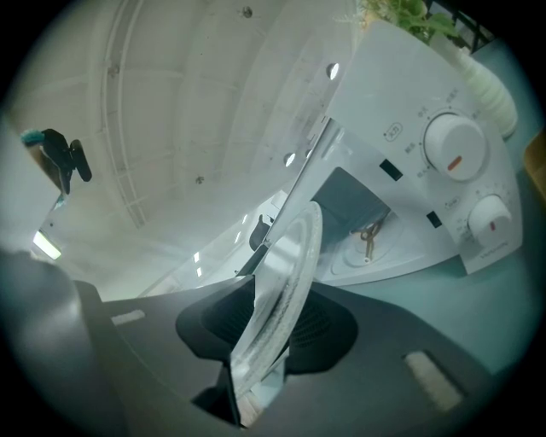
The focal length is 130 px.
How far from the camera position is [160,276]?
1.821 metres

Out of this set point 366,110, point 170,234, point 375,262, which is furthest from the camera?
point 170,234

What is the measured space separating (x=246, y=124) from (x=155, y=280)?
350.6cm

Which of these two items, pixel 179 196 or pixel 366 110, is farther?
pixel 179 196

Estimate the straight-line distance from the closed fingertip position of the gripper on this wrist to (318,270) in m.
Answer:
0.296

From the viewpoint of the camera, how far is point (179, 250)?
83.90 inches

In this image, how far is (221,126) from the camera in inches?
82.72

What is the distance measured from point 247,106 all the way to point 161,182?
7.045ft

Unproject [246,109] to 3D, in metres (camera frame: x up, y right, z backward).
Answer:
(2.106, -0.491, -2.128)

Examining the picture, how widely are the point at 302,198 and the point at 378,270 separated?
0.641ft

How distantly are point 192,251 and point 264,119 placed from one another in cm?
321.0

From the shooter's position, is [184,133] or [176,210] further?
[176,210]

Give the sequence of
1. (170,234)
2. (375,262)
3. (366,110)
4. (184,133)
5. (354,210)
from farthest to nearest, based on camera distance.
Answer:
(170,234), (184,133), (354,210), (375,262), (366,110)

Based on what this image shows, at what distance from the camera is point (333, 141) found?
0.375ft

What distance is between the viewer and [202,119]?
1759 mm

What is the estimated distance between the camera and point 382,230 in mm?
236

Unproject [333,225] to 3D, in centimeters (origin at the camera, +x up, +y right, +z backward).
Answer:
(-3.3, 23.0, -45.7)

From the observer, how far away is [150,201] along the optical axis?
6.028 ft

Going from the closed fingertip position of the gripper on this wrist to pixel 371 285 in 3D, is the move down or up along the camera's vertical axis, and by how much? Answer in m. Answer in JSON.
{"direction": "down", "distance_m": 0.087}

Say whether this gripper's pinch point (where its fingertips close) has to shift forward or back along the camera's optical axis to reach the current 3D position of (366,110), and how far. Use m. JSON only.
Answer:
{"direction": "back", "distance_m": 0.042}

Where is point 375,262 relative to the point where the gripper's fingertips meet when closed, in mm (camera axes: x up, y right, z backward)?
(-35, 207, -97)

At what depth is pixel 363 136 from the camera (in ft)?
0.260

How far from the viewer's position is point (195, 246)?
2348mm

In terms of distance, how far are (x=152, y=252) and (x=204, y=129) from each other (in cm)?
236.8

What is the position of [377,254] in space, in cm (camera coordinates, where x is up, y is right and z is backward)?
(-7.5, 21.0, -21.1)

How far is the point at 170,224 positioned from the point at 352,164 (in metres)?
2.792

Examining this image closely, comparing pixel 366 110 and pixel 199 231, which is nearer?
pixel 366 110
